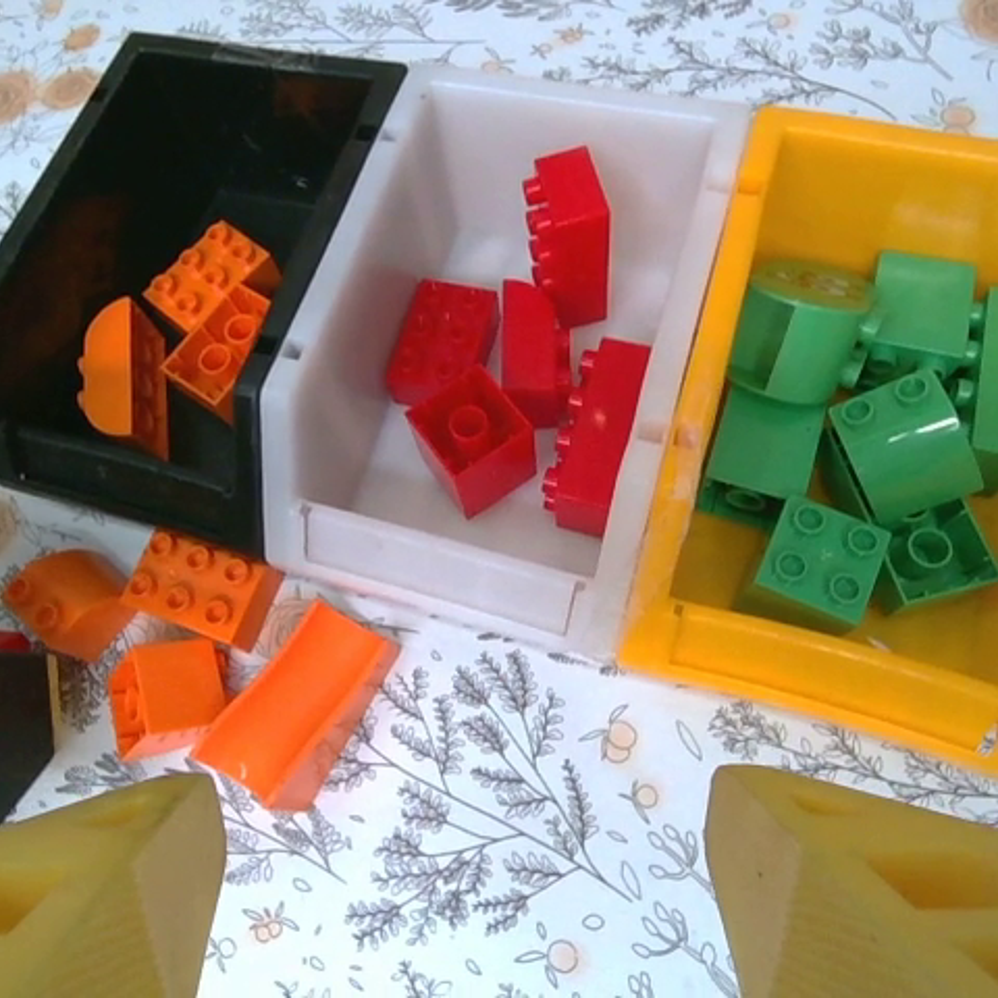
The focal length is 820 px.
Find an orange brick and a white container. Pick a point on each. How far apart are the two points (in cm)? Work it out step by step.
Orange brick: pixel (211, 591), depth ≈ 29.0 cm
White container: pixel (358, 518), depth ≈ 26.3 cm
Offset across the image ≈ 6.2 cm
Depth offset = 29.0 - 26.3 = 2.7 cm
Straight-line distance = sqrt(offset across the image^2 + depth offset^2) = sqrt(6.2^2 + 2.7^2) = 6.8 cm
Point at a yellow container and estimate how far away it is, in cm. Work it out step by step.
Pixel: (996, 202)
Opposite edges: (851, 725), (991, 141)
Size in the image = sqrt((991 - 851)^2 + (725 - 141)^2) = 601 px
Real size ≈ 18.1 cm
Distance = focal length * real size / size in the image = 820 * 18.1 / 601 = 24.7 cm
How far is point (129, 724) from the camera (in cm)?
27.8
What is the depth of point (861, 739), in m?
0.26
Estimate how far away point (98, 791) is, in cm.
28.8
